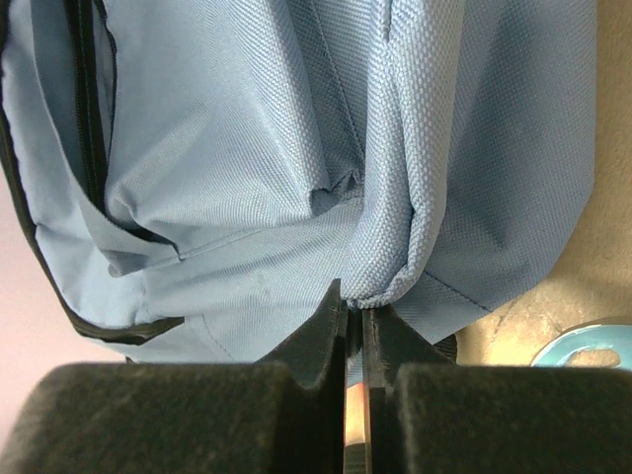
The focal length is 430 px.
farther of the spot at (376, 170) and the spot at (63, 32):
the spot at (63, 32)
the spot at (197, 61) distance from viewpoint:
17.2 cm
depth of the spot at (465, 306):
14.6 cm
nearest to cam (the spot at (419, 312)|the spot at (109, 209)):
the spot at (419, 312)
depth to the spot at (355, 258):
11.5 cm
